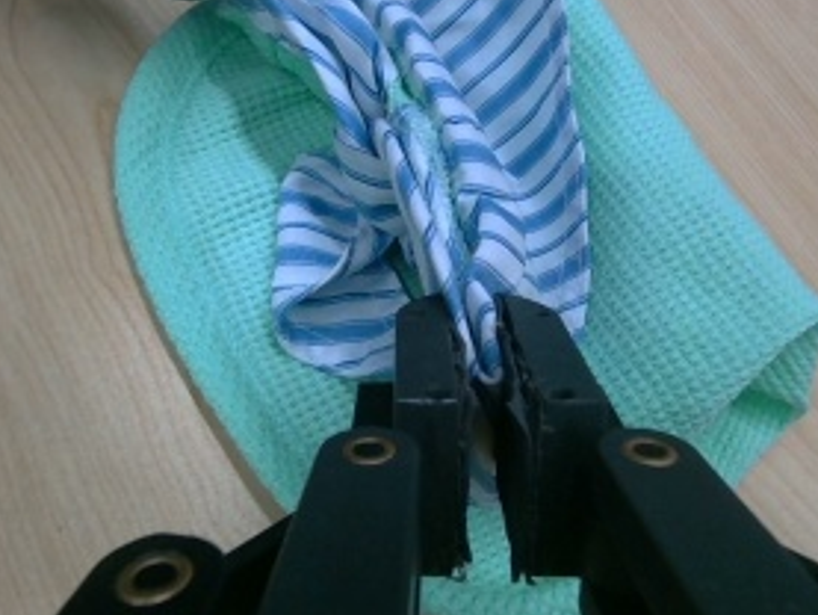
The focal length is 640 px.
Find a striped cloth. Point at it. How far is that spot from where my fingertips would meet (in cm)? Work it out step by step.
Where the fingertips would meet: pixel (468, 356), depth ≈ 11.2 cm
Striped cloth: pixel (435, 205), depth ≈ 9.9 cm
Forward = object depth − fingertip depth = 9.9 − 11.2 = -1.3 cm
Right of the fingertips ≈ -0.6 cm
Down from the fingertips ≈ -2.4 cm
Distance = √(forward² + right² + down²) = √((-1.3)² + (-0.6)² + (-2.4)²) = 2.8 cm
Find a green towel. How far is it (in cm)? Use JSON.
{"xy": [707, 317], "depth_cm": 13.3}
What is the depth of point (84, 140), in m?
0.144
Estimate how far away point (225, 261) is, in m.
0.138
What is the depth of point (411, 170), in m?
0.100
